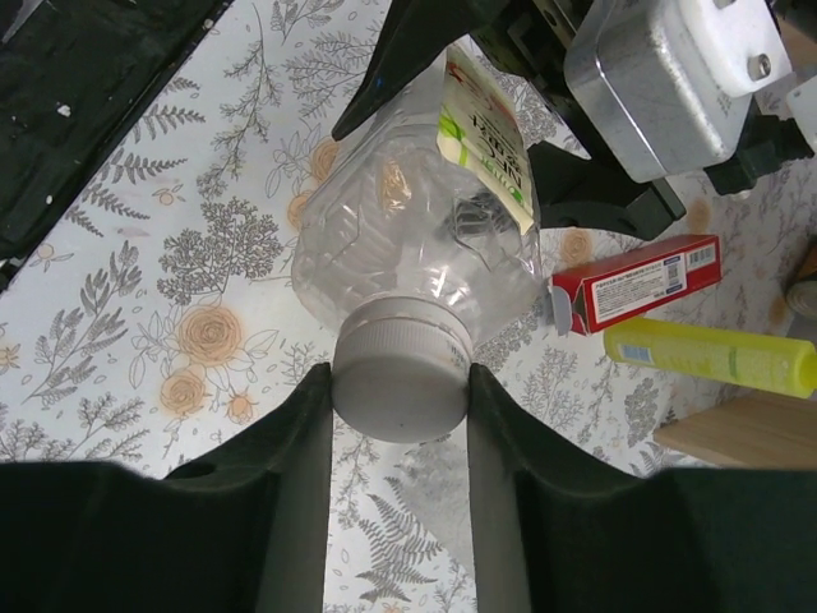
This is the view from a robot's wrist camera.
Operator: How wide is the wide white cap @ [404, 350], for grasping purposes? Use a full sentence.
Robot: Measured across, the wide white cap @ [404, 350] comes to 4 cm.
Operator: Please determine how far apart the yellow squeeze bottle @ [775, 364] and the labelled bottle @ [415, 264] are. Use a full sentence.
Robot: The distance separating the yellow squeeze bottle @ [775, 364] and the labelled bottle @ [415, 264] is roughly 34 cm.
